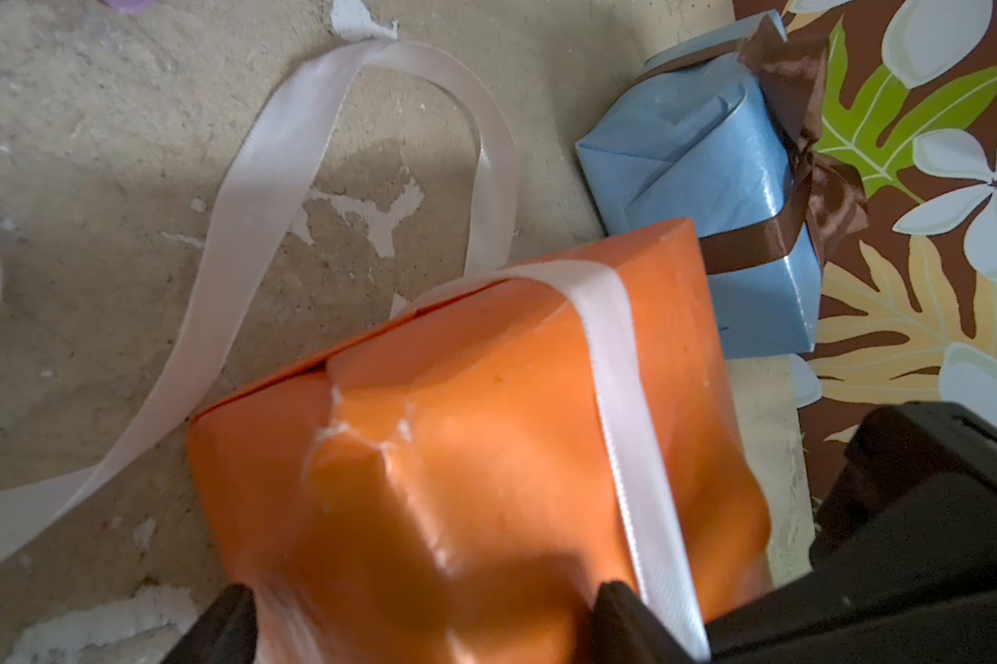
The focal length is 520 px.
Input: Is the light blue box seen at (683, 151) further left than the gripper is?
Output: nope
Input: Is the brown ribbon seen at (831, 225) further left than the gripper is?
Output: nope
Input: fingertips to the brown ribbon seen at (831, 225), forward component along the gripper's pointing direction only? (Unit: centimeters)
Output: ~21.6 cm
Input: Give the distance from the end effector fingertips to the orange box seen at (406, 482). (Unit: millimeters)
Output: ~40 mm
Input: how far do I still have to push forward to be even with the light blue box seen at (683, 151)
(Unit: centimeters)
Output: ~17.8 cm
